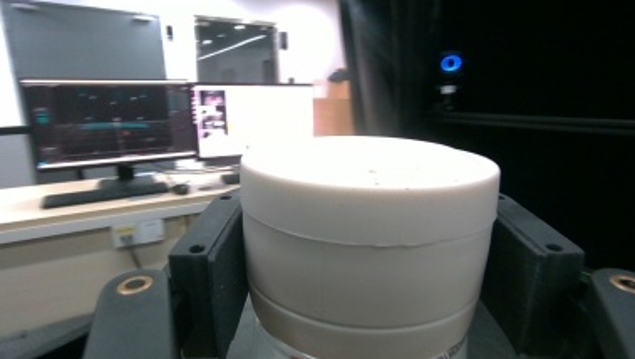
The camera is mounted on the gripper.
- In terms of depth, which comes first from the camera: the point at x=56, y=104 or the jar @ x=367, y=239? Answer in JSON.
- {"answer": "jar @ x=367, y=239"}
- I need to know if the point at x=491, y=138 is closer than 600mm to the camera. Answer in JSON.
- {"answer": false}
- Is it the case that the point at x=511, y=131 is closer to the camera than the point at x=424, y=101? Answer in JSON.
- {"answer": true}
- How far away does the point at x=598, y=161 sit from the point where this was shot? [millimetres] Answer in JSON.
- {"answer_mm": 992}
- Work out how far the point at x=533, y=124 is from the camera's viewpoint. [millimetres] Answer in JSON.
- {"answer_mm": 1112}
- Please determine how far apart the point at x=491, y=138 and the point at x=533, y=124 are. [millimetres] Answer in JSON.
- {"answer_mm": 216}
